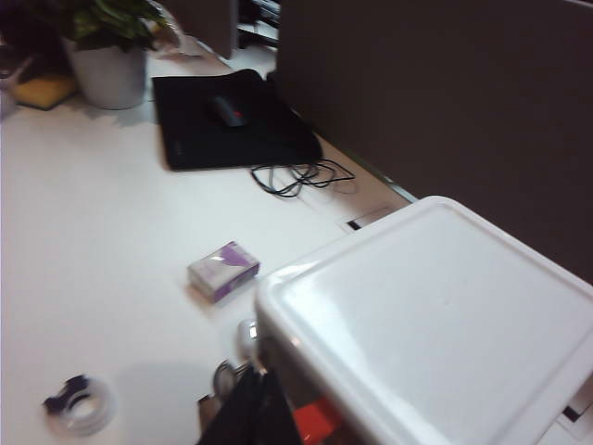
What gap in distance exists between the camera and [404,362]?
0.627 ft

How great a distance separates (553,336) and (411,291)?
0.072m

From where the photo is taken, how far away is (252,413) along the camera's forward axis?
8.9cm

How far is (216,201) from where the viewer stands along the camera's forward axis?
654 mm

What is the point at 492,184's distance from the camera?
570 mm

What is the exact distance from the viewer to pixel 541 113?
19.20 inches

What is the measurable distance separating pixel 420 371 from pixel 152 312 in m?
0.371

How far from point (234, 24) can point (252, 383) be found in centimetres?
106.8

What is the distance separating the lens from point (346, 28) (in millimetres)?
682

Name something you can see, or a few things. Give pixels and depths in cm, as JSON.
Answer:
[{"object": "tape", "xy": [82, 403], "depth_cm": 39.6}, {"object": "plant pot", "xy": [107, 65], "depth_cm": 76.3}, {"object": "white lid", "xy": [435, 307], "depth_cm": 21.9}]

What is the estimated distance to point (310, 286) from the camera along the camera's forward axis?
8.53 inches

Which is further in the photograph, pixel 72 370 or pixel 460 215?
pixel 72 370

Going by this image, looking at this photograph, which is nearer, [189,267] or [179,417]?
[179,417]

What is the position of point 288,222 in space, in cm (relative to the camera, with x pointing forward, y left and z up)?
(63.6, 2.0, -0.3)

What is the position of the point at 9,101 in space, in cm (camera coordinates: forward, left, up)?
(78.0, 54.0, 22.1)

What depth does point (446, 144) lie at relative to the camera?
0.606 m

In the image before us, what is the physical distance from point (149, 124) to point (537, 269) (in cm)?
73.5
